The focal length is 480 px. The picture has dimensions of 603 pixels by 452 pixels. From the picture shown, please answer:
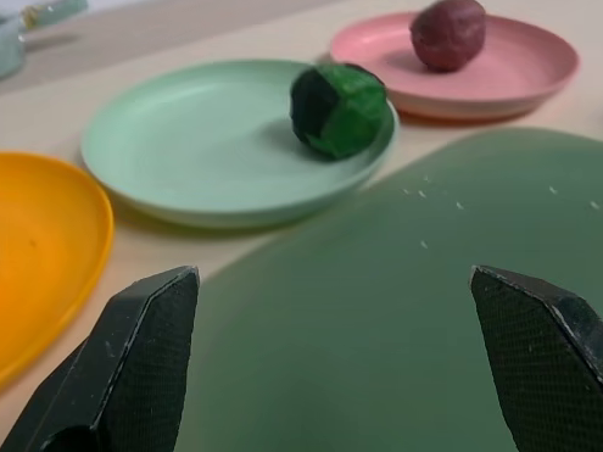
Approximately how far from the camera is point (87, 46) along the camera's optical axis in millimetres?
500

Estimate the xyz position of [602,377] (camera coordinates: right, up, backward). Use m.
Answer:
(0.040, -0.020, -0.063)

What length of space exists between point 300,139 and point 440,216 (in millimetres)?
102

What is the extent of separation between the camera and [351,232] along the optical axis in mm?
248

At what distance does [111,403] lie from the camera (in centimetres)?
5.9

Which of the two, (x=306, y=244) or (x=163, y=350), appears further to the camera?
(x=306, y=244)

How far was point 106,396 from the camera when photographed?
0.193 ft

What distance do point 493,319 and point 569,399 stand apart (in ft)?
0.09

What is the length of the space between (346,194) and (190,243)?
8.7 cm

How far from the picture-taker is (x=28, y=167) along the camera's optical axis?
0.28 meters

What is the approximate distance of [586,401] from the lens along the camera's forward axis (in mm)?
65

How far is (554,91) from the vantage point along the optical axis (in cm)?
34.2

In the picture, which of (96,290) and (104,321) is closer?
(104,321)

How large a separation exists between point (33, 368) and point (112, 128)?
0.585ft

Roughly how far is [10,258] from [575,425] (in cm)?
25.2

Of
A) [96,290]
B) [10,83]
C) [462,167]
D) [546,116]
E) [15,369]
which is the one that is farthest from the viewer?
[10,83]

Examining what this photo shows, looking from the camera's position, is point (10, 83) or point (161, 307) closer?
point (161, 307)

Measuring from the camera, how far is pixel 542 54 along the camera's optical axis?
40.7 centimetres

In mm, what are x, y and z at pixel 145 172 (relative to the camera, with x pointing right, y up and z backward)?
(-95, 33, -293)

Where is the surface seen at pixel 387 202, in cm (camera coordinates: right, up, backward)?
(4.7, 1.2, -26.7)

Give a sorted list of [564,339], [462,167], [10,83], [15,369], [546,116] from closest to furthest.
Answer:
[564,339]
[15,369]
[462,167]
[546,116]
[10,83]

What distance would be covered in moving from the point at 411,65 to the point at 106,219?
0.29 meters

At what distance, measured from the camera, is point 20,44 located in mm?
471
